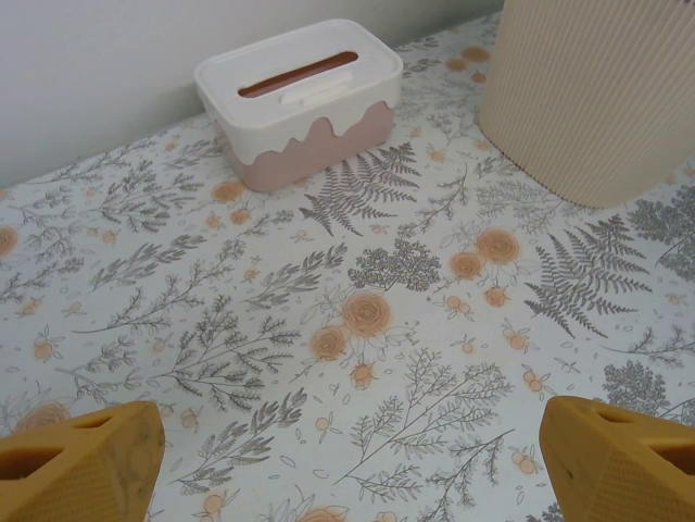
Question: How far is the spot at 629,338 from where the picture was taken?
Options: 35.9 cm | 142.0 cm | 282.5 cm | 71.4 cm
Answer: 35.9 cm

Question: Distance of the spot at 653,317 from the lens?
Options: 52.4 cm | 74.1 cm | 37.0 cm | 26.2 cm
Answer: 37.0 cm

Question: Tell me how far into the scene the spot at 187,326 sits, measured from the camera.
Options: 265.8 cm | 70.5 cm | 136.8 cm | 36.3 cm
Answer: 36.3 cm

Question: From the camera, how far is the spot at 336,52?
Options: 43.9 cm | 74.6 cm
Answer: 43.9 cm

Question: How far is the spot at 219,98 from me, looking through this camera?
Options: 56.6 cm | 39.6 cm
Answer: 39.6 cm

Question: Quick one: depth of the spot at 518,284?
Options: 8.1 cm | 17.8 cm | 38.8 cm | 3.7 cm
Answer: 38.8 cm

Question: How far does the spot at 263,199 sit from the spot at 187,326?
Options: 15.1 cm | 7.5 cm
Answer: 15.1 cm

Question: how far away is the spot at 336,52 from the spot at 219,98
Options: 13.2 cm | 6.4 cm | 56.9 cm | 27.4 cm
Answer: 13.2 cm

